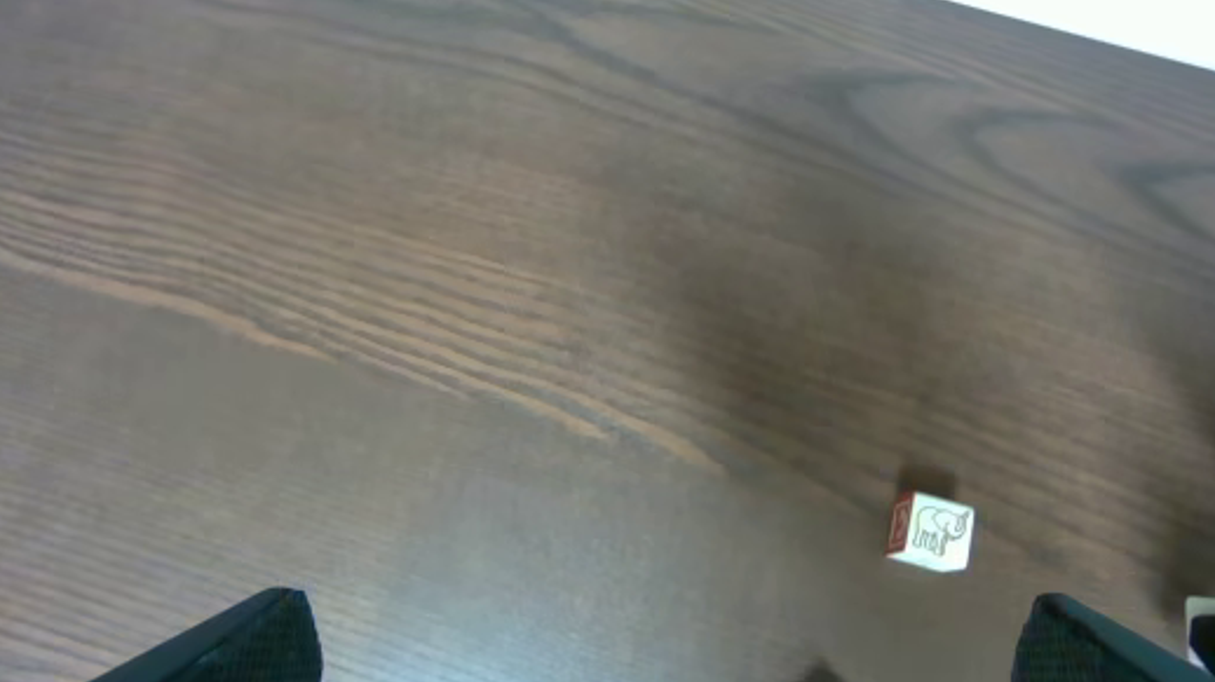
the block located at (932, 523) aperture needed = 3.5cm
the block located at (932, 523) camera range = 36.4cm
